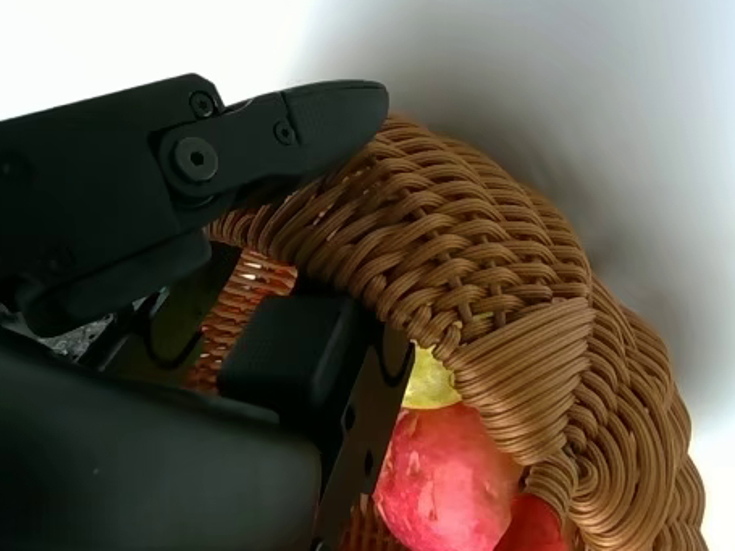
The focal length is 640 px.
Question: The point at (561, 136) is further than the point at (579, 7) by how much? Answer in a sentence.
Answer: The point at (561, 136) is farther by 27 mm.

Question: Taking 350 mm as the threshold, is the point at (571, 44) beyond it from the camera? True or false?
Answer: False

Question: How far is the point at (89, 25) from me, looking through this camera? Tell me briefly.
Answer: Depth: 259 mm.

Question: I want the one farther from the camera, the point at (44, 26) or the point at (697, 131). Answer in a sentence.
Answer: The point at (44, 26) is the farther one.

Question: How much distance separates the camera from the point at (719, 10)? Tell me briefly.
Answer: Close to 149 mm.

Question: How far does the point at (719, 10) sit from the point at (44, 26)? Tell me briefly.
Answer: 264 mm

